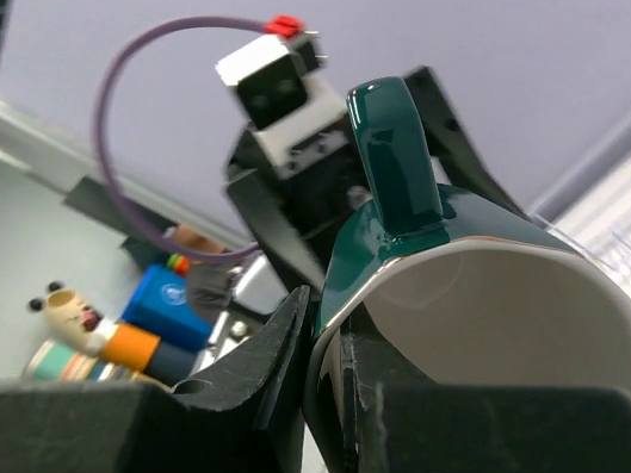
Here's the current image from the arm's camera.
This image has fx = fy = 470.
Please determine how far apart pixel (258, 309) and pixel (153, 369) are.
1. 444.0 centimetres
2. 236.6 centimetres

2.

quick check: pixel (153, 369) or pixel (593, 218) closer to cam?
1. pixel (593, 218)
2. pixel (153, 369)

1.

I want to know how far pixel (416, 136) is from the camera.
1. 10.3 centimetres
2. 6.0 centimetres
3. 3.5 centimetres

1.

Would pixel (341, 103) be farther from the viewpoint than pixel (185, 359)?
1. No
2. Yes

1.

